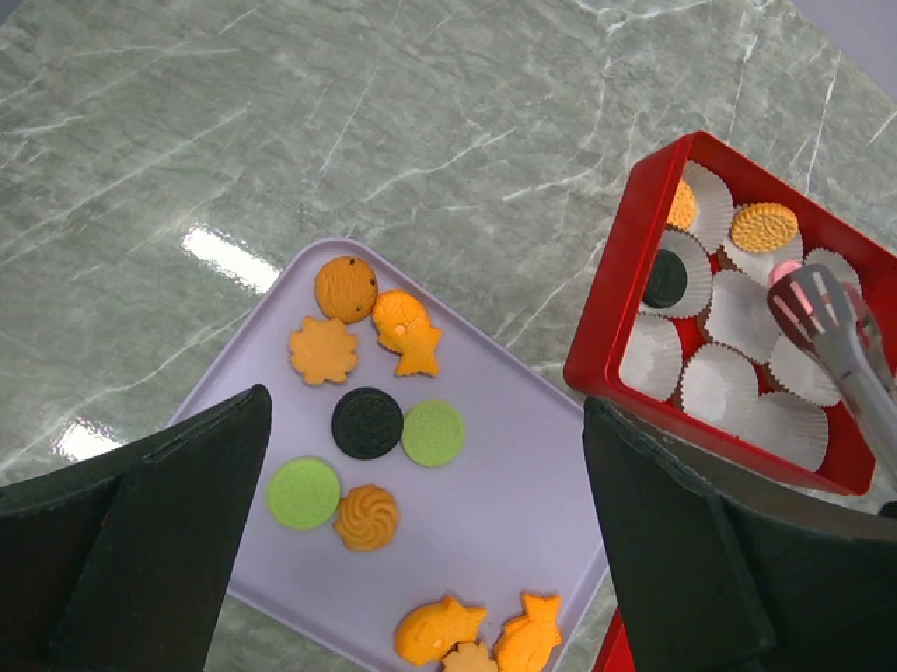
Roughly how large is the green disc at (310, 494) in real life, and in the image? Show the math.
Real size ≈ 4.4 cm
Edges: (266, 494), (339, 494)
Apparent size = 339 − 266 = 73 px
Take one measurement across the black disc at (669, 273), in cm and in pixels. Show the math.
Real size ≈ 4.4 cm
Edges: (660, 308), (675, 255)
Apparent size = √((675 − 660)² + (308 − 255)²) = 55 px
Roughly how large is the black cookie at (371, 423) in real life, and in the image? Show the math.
Real size ≈ 4.6 cm
Edges: (331, 423), (402, 423)
Apparent size = 402 − 331 = 71 px
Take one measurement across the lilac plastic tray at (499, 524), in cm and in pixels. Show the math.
Real size ≈ 30.6 cm
Edges: (218, 359), (575, 627)
Apparent size = √((575 − 218)² + (627 − 359)²) = 446 px
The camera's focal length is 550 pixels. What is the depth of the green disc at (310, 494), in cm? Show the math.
Distance = focal length × real size ÷ apparent size = 550 × 4.4 ÷ 73 = 33.2 cm
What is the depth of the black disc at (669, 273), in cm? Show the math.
Distance = focal length × real size ÷ apparent size = 550 × 4.4 ÷ 55 = 44.0 cm
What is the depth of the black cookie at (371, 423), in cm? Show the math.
Distance = focal length × real size ÷ apparent size = 550 × 4.6 ÷ 71 = 35.6 cm
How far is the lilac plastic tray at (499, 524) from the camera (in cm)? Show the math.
Distance = focal length × real size ÷ apparent size = 550 × 30.6 ÷ 446 = 37.7 cm
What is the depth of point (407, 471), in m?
0.37
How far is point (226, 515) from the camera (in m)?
0.12
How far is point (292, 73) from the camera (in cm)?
36.1
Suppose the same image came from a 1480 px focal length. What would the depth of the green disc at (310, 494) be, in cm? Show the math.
Distance = focal length × real size ÷ apparent size = 1480 × 4.4 ÷ 73 = 89.2 cm
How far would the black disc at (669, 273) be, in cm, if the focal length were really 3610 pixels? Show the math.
Distance = focal length × real size ÷ apparent size = 3610 × 4.4 ÷ 55 = 288.8 cm
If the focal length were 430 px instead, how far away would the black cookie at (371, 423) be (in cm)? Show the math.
Distance = focal length × real size ÷ apparent size = 430 × 4.6 ÷ 71 = 27.9 cm
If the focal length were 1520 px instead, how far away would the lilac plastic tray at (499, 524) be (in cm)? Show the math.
Distance = focal length × real size ÷ apparent size = 1520 × 30.6 ÷ 446 = 104.3 cm
